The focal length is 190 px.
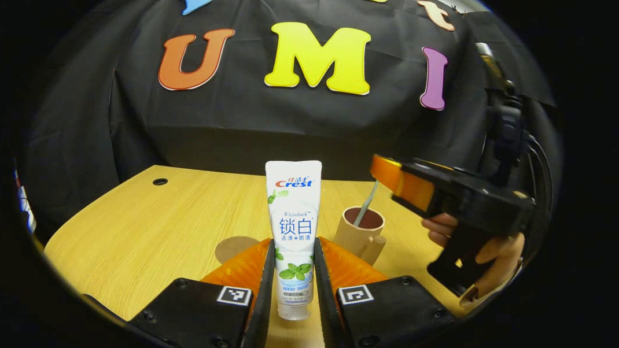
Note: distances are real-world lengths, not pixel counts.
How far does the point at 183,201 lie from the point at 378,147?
2.119 ft

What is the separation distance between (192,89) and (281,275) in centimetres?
64.2

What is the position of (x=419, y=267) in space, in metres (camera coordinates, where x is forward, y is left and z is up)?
(0.279, -0.224, -0.215)

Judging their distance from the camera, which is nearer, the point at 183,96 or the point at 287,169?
the point at 287,169

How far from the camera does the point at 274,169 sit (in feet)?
0.403

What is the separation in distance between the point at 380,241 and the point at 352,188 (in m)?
0.411

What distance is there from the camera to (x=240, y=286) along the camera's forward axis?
74 mm

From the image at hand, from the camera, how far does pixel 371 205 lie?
1.701 ft

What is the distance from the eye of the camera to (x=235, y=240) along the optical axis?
31.5 cm

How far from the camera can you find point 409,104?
0.557 metres

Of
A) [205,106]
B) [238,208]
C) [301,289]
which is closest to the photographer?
[301,289]

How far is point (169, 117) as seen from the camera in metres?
0.473

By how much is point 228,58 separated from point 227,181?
1.540 ft

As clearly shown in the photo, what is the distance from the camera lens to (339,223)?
0.292 metres

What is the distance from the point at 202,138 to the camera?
1.751 ft

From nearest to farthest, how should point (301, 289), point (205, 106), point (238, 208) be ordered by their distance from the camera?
point (301, 289) → point (238, 208) → point (205, 106)

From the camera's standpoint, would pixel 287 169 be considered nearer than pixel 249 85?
Yes

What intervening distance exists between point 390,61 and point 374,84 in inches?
5.41

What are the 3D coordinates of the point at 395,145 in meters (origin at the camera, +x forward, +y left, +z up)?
(0.624, -0.319, 0.113)

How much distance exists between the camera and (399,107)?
1.843ft

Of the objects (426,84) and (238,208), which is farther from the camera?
(426,84)

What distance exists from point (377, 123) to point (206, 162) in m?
0.620

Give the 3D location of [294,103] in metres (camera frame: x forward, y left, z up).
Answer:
(0.539, 0.043, 0.249)
